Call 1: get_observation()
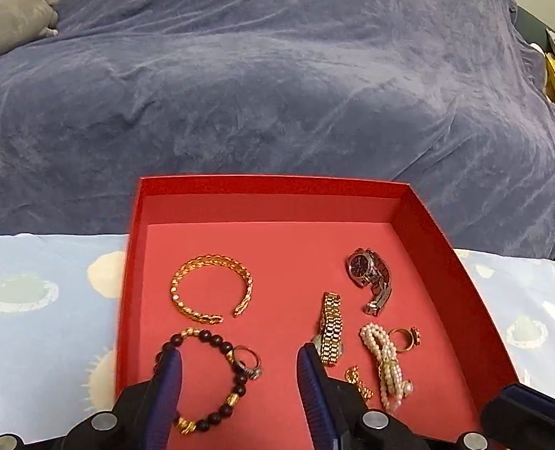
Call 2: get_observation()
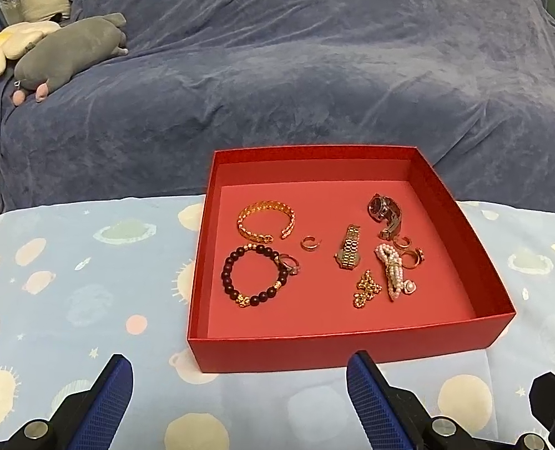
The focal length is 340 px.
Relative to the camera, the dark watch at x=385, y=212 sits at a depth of 0.348 m.
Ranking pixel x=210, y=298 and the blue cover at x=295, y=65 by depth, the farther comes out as the blue cover at x=295, y=65.
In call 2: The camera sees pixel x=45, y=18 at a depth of 1.118 m.
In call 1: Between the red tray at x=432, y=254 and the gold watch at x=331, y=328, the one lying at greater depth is the red tray.
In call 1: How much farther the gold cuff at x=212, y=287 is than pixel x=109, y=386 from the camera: 0.070 m.
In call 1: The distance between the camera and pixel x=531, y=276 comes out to 0.326 m.
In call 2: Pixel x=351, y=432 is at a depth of 0.196 m.
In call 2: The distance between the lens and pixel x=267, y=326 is 0.263 m.
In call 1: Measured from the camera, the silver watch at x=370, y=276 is 0.265 m away.
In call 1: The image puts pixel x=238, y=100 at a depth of 0.644 m.
